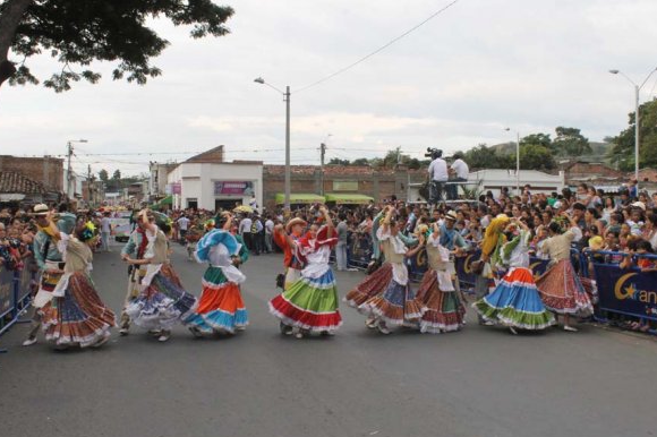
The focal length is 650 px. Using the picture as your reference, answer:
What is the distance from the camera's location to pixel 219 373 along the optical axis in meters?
6.95

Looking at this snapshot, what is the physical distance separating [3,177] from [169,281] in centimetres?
4201

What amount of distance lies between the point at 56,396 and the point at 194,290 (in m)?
8.32

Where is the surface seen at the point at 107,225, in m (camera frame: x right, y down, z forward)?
(-10.14, 0.34, 29.97)

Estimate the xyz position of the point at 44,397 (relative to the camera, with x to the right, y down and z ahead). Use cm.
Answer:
(-262, 166, 603)

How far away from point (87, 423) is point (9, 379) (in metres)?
1.98

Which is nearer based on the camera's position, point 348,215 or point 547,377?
point 547,377

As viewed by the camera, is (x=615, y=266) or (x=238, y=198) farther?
(x=238, y=198)

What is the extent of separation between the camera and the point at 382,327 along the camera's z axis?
9.26 metres

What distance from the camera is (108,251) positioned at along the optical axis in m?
28.6

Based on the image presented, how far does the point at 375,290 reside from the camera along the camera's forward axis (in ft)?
30.4

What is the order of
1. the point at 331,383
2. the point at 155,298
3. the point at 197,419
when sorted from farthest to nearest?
the point at 155,298 → the point at 331,383 → the point at 197,419

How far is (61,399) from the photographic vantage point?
19.7 feet

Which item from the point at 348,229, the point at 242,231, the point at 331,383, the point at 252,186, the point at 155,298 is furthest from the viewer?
the point at 252,186

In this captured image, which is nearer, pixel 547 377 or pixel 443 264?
pixel 547 377

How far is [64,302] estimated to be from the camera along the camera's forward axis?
8102 mm

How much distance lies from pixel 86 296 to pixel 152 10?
17144mm

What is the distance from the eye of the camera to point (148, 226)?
8.83 metres

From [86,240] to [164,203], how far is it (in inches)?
2120

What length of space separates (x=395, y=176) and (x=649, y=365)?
4981 centimetres

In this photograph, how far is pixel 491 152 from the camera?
6717 centimetres

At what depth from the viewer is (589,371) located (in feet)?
23.1

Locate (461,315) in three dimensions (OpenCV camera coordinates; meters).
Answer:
(1.94, 1.41, 9.55)
